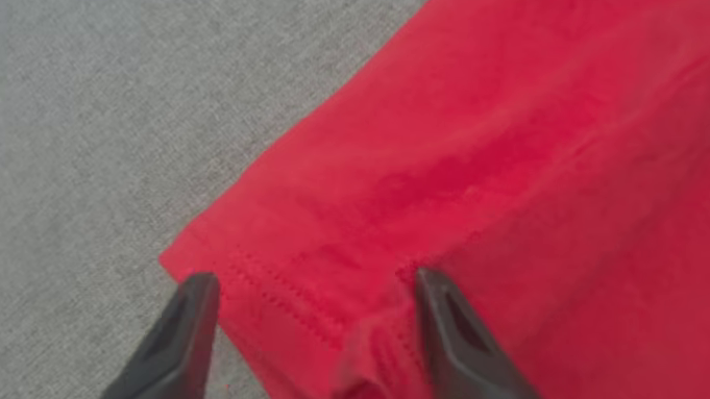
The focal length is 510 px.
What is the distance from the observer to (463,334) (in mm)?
88

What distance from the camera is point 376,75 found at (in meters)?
0.150

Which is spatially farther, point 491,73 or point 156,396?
point 491,73

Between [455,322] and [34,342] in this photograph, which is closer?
[455,322]

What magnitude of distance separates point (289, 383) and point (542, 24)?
11.8 centimetres

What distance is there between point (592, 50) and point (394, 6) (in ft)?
0.201

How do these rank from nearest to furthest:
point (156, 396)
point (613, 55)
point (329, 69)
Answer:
point (156, 396), point (613, 55), point (329, 69)

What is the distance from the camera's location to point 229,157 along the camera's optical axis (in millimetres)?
161

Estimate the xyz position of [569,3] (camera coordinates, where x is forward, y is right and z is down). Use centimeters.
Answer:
(14.7, 5.9, -5.4)

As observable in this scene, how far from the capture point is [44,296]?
0.519ft

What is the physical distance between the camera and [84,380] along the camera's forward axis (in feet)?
0.479

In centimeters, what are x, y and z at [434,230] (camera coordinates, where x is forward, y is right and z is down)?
(13.1, 2.0, 0.8)

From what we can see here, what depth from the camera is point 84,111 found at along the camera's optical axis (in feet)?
0.597

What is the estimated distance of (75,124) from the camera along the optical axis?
0.594 feet

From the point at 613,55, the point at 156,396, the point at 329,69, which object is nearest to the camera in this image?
the point at 156,396

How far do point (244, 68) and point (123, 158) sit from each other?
1.99 inches

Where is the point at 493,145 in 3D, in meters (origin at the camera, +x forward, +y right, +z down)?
(0.136, 0.035, -0.014)

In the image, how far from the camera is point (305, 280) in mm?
135

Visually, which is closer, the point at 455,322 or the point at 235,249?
the point at 455,322

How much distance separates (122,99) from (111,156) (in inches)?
0.89

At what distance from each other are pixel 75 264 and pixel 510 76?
0.469 ft

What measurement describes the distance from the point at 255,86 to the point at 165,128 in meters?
0.034

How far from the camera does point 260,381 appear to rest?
13.4 centimetres
